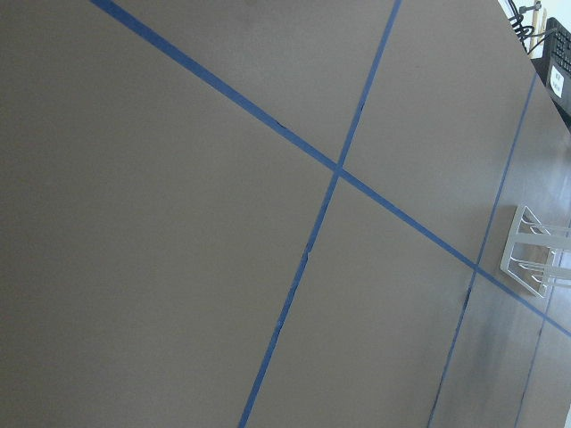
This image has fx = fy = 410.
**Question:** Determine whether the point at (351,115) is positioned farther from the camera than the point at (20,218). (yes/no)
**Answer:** yes

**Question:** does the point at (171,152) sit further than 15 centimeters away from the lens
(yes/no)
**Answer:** yes

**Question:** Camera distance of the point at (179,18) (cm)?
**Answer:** 34.2

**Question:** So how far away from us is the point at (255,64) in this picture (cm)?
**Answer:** 39.3

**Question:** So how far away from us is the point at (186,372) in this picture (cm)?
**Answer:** 38.4

